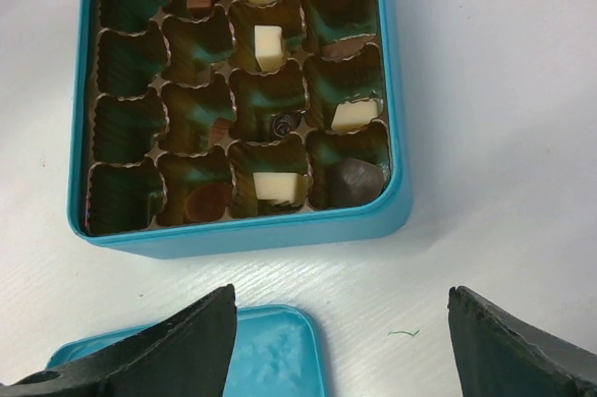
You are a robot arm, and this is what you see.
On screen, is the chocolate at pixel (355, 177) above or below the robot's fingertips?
Above.
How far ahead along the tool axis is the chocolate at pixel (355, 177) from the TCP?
Approximately 3.9 in.
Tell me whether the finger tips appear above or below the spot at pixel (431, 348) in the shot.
Above.
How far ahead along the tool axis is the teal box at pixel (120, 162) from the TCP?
Approximately 4.7 in.
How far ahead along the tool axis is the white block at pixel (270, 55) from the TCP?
Approximately 6.4 in.
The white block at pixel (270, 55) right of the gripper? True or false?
False.
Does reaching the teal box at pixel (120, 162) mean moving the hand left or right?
Left.
